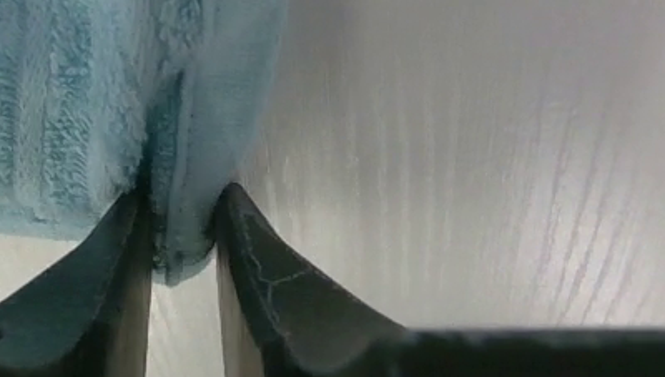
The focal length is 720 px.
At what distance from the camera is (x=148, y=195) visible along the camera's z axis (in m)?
0.132

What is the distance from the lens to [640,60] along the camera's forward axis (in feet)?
0.446

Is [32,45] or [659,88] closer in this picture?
[32,45]

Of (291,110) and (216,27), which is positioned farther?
(291,110)

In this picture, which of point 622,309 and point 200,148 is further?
point 622,309

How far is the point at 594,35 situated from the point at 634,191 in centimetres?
4.1

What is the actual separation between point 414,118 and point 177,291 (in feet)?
0.233

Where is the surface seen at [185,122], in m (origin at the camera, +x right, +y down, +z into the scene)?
(-0.026, -0.012, 0.124)

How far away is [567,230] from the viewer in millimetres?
165

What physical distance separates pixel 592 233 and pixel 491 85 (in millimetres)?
48

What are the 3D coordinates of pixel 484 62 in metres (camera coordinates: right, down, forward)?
(0.026, -0.023, 0.132)

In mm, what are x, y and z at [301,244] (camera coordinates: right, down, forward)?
(-7, 12, 161)

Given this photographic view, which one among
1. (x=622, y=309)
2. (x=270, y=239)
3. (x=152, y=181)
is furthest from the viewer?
(x=622, y=309)

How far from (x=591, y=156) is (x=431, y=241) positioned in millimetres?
36

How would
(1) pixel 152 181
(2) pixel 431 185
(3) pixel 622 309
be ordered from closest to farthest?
(1) pixel 152 181 → (2) pixel 431 185 → (3) pixel 622 309

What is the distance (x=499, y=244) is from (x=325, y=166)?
45 millimetres

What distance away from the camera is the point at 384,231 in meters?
0.161

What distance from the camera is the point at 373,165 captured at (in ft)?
0.482

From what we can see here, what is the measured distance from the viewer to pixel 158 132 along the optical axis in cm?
12.5

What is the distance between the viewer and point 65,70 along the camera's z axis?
0.119 m

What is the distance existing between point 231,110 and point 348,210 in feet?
0.130

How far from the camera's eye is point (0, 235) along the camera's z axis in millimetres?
148

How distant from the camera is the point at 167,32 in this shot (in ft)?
0.367
